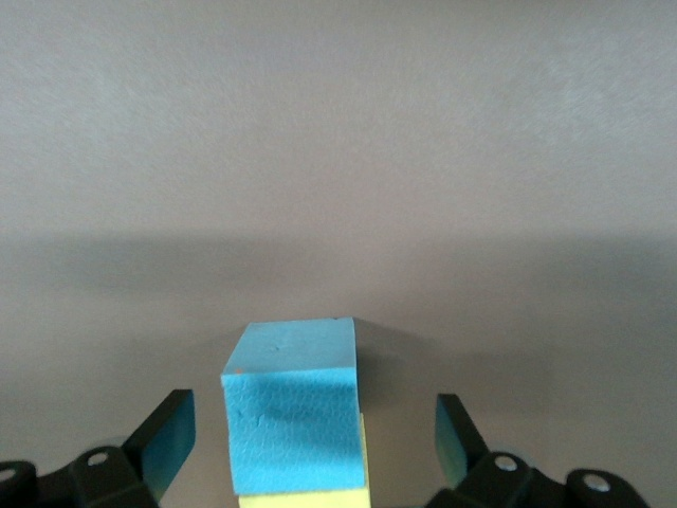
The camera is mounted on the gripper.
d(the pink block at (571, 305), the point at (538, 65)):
not in this picture
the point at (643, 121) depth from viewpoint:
8.1 inches
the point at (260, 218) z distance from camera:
8.6 inches
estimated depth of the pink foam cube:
pink foam cube not visible
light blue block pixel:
(295, 413)
